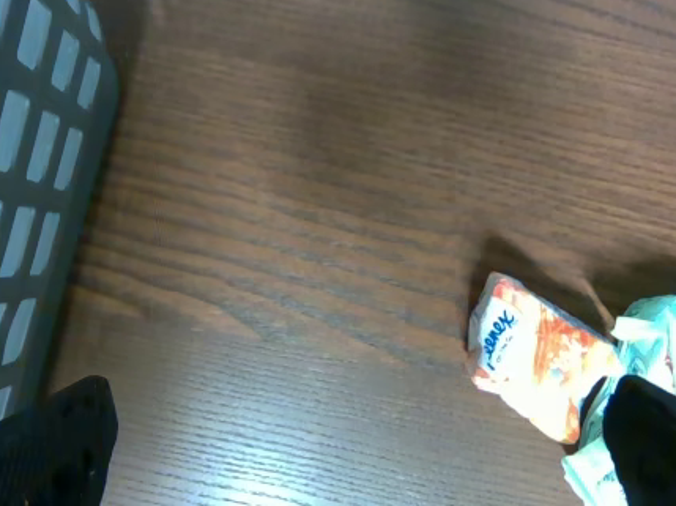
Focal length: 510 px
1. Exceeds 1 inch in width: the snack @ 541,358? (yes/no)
yes
